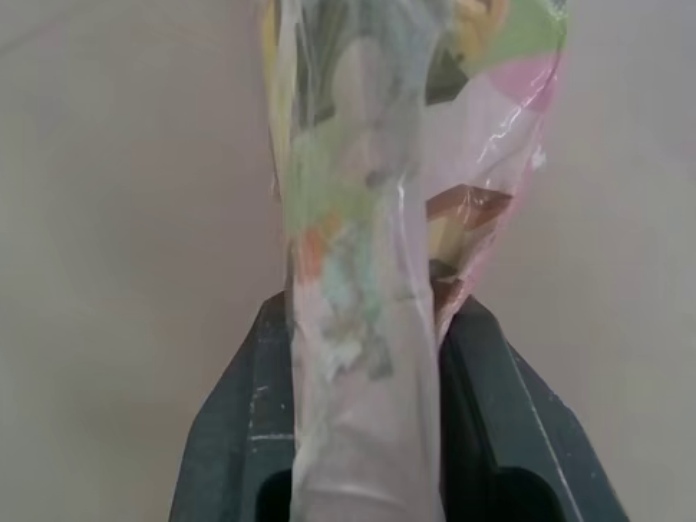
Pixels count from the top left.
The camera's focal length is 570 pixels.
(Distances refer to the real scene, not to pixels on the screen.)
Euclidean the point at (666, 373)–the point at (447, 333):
7.6 centimeters
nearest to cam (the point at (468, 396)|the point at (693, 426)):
the point at (468, 396)
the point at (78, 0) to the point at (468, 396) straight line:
17.2 centimeters
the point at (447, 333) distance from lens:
7.2 centimeters
